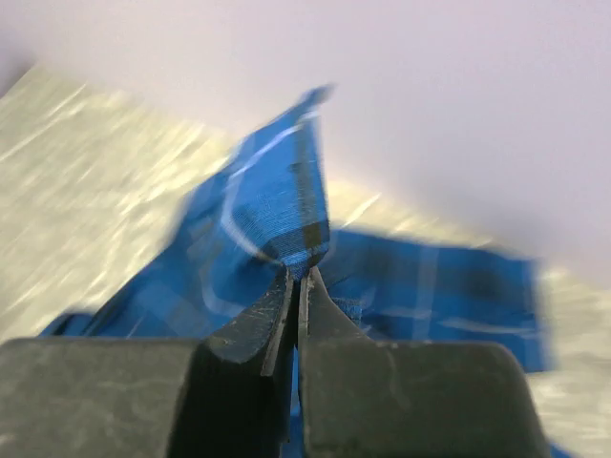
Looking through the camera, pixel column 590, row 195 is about 334 mm away.
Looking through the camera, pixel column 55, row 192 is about 538 mm away.
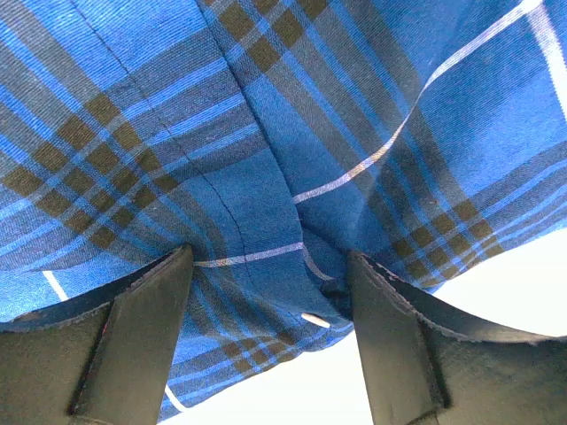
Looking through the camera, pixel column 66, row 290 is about 130 mm away.
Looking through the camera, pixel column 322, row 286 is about 143 mm away.
